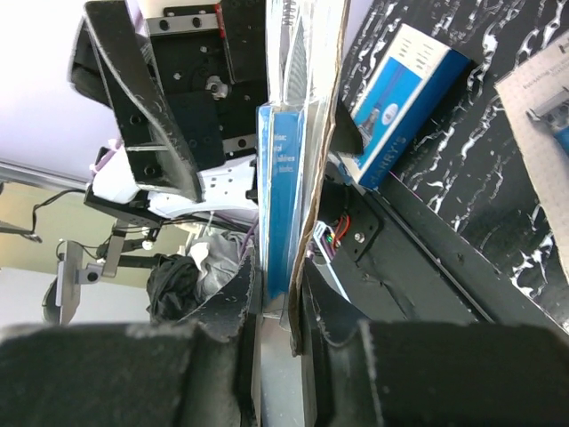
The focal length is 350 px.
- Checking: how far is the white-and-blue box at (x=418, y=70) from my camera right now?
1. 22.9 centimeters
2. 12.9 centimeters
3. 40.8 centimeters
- 3. 40.8 centimeters
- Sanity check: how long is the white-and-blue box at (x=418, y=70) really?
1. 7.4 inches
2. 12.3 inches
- 1. 7.4 inches
